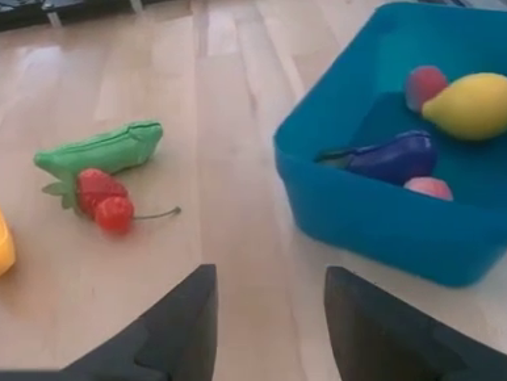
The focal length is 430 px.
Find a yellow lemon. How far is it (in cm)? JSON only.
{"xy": [482, 103], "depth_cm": 26.5}
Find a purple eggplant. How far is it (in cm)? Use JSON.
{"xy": [394, 160], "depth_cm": 25.5}
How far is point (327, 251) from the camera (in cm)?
25.7
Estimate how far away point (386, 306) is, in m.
0.081
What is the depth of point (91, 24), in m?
0.537
